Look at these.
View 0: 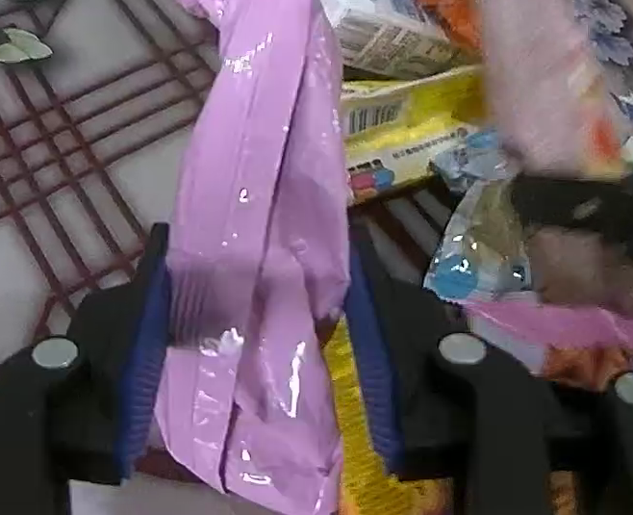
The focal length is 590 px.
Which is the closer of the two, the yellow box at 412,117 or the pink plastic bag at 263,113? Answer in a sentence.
Looking at the yellow box at 412,117 and the pink plastic bag at 263,113, what sits nearer the lens is the pink plastic bag.
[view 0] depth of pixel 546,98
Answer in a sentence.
From where the picture was taken, pixel 546,98 is about 18.6 centimetres away.
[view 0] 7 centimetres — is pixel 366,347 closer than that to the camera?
No
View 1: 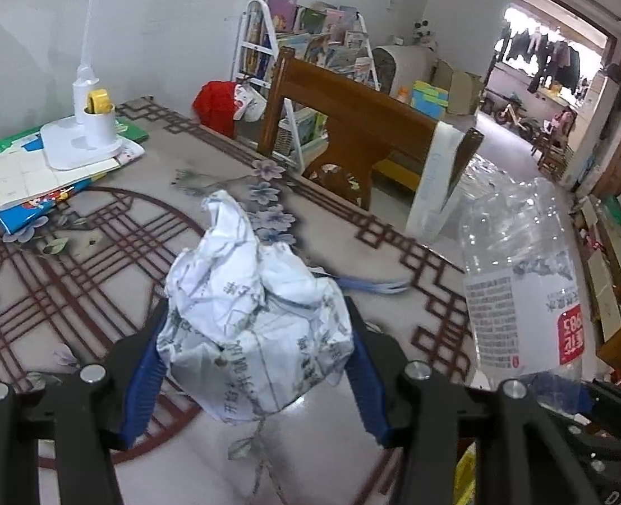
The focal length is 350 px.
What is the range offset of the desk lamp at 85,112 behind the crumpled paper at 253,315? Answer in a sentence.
With the crumpled paper at 253,315 set to zero depth, the desk lamp at 85,112 sits at 35.9 centimetres.
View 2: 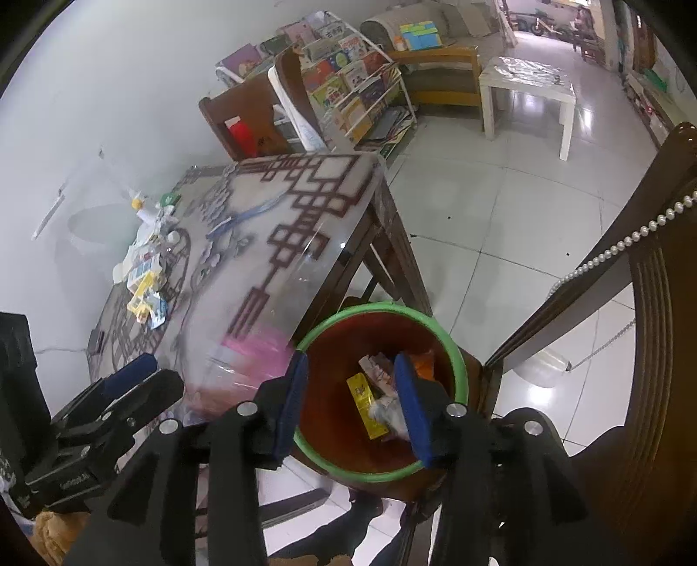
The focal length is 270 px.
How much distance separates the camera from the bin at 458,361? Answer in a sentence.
The range from the camera to the bin at 458,361 is 28.9 centimetres.
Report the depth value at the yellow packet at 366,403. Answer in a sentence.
The camera sees the yellow packet at 366,403 at a depth of 46.9 centimetres.
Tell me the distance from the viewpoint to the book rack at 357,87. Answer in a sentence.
The range from the camera to the book rack at 357,87 is 108.6 centimetres.
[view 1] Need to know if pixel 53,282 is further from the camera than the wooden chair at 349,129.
No
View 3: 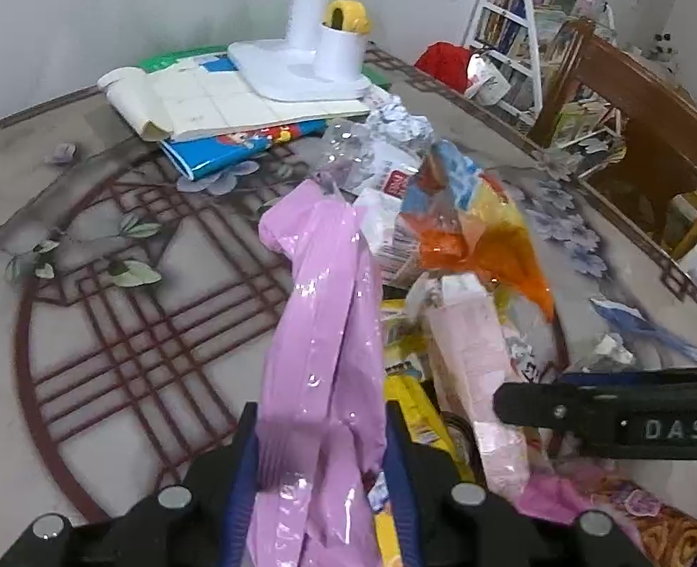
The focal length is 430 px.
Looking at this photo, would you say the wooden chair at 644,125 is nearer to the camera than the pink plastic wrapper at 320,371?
No
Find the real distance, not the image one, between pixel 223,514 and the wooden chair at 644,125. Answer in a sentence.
Between pixel 223,514 and the wooden chair at 644,125, the distance is 67.1 centimetres.
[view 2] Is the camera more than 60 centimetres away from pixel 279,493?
Yes
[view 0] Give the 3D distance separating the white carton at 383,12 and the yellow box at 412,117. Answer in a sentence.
The white carton at 383,12 and the yellow box at 412,117 are 5.4 centimetres apart.
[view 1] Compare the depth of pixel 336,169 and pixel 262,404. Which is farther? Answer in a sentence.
Between pixel 336,169 and pixel 262,404, the one lying at greater depth is pixel 336,169.
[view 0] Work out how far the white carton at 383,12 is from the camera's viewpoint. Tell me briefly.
The depth of the white carton at 383,12 is 27.1 centimetres.
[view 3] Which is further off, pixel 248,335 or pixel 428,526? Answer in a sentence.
Measured from the camera, the farther of pixel 248,335 and pixel 428,526 is pixel 248,335.
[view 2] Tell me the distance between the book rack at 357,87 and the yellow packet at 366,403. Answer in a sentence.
The distance from the book rack at 357,87 to the yellow packet at 366,403 is 141.1 centimetres.
